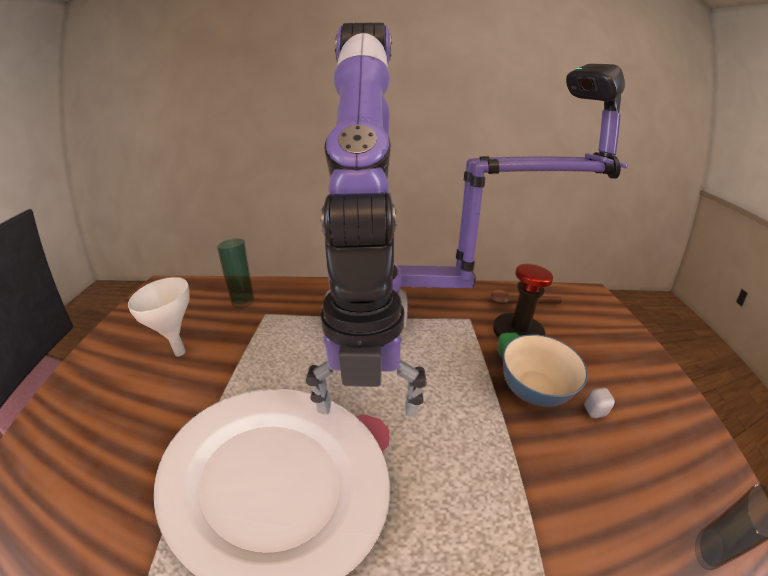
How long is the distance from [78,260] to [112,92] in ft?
5.397

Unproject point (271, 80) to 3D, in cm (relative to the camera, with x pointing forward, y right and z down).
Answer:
(158.3, -70.9, -130.8)

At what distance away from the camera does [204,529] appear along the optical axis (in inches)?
8.03

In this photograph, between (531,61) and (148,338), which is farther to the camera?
(531,61)

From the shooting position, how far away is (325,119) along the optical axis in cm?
172.5

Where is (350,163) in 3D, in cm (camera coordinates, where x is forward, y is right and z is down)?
(20.2, -2.3, -8.5)

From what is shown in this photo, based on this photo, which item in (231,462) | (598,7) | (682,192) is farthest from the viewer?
(682,192)

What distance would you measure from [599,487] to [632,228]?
261.1 centimetres

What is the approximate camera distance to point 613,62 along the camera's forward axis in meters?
1.379

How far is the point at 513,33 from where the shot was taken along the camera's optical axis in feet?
4.567

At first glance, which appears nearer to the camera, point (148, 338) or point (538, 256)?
point (148, 338)

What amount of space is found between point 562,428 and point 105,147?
3.199 metres

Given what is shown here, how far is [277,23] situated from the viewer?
4.550ft

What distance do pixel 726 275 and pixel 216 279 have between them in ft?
11.348

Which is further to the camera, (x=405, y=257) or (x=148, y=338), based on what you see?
(x=405, y=257)

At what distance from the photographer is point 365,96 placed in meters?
0.231

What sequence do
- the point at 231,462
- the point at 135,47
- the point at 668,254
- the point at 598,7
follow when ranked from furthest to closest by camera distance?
the point at 668,254 > the point at 135,47 > the point at 598,7 > the point at 231,462

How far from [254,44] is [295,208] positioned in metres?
1.182

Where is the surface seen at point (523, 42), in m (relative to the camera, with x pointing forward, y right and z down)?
(1.416, 0.886, -1.559)

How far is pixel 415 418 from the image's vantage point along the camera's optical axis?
0.363m

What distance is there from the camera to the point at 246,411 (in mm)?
341

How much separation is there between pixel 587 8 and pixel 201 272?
357.0cm

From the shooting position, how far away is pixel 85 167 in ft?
5.717
